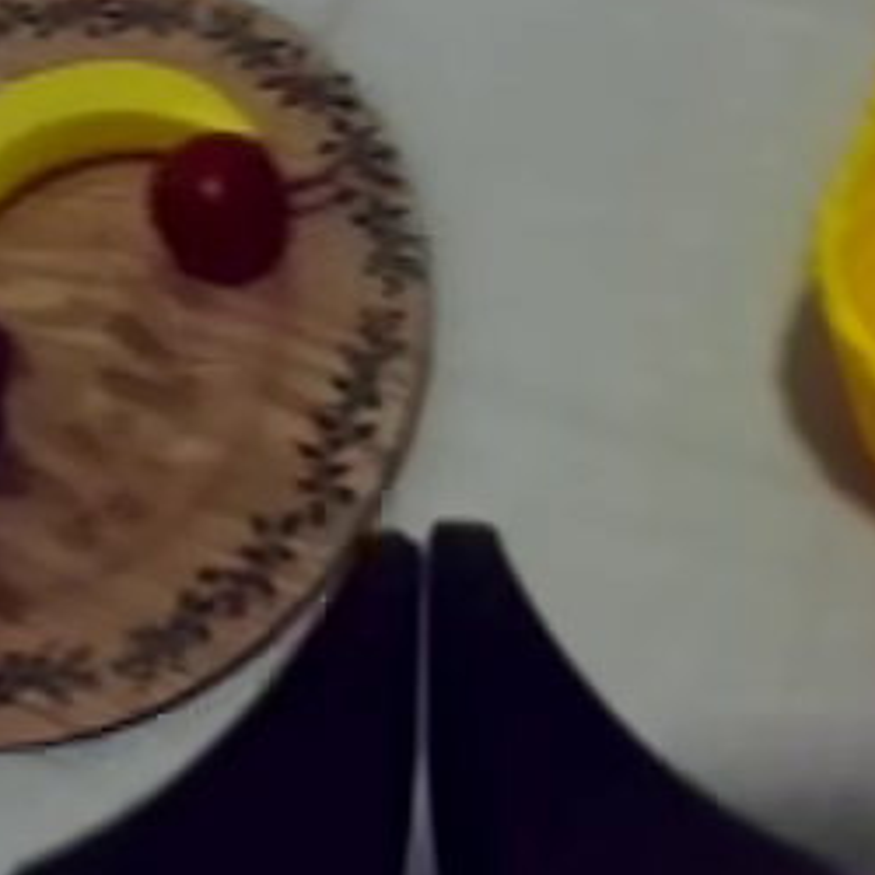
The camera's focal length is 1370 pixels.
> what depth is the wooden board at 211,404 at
The camera sees the wooden board at 211,404 at a depth of 45.1 cm.
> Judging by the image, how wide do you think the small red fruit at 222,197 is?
A gripper closing on the small red fruit at 222,197 needs an opening of about 4.6 cm.
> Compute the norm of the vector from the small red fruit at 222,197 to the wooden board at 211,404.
The distance of the small red fruit at 222,197 from the wooden board at 211,404 is about 7.0 cm.
